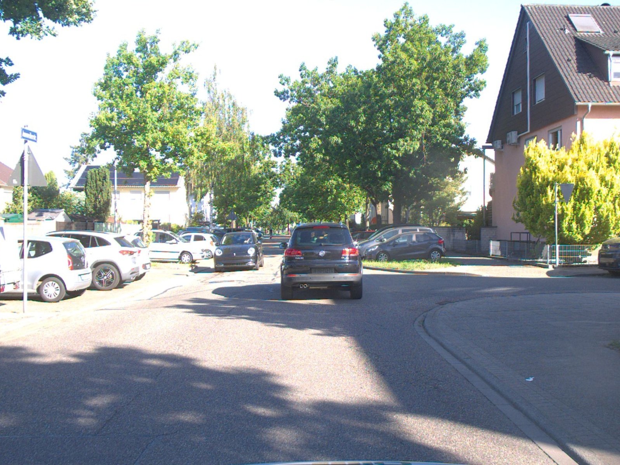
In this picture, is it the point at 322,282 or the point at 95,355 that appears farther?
the point at 322,282

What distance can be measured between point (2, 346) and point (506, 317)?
25.7 feet

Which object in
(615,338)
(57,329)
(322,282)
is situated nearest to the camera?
(615,338)

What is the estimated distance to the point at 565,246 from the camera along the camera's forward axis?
24685mm

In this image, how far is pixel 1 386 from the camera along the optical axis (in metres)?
6.43

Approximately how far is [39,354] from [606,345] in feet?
23.9

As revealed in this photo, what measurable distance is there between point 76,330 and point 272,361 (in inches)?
171

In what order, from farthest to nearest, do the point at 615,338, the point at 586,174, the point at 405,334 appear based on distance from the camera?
the point at 586,174 > the point at 405,334 > the point at 615,338

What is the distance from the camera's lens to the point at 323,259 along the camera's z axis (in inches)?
513

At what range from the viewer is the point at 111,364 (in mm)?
7431

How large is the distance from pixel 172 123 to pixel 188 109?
139 centimetres

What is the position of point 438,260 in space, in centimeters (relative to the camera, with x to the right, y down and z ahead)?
(585, 123, 2832)

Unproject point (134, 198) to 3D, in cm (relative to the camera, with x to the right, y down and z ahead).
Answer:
(-2075, -377, 7460)

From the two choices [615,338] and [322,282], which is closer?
[615,338]

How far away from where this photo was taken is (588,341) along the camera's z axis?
26.6 feet

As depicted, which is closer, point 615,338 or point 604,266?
point 615,338

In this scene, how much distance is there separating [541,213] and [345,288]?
13274 millimetres

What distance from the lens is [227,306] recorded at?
42.4 feet

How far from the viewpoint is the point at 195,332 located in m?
9.61

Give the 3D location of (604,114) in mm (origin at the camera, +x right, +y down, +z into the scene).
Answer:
(13327, -5098, 27907)

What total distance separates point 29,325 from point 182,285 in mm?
8696

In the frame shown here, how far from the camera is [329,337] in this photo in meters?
9.10

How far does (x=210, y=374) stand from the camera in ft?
22.1
